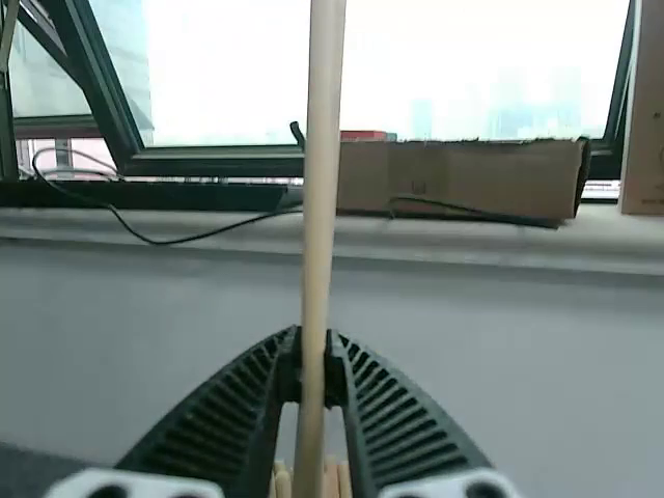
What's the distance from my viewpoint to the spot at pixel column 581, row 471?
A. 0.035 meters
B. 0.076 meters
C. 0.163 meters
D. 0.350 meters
D
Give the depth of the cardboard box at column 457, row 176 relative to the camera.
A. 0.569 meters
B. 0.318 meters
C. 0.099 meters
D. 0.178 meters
B
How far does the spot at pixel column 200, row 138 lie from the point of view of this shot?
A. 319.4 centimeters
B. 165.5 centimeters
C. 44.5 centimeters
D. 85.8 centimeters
D
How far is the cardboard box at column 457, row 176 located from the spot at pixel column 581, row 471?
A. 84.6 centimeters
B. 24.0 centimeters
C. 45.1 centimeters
B
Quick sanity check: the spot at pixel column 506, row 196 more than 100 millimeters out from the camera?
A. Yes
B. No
A
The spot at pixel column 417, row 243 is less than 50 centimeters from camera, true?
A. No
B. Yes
B
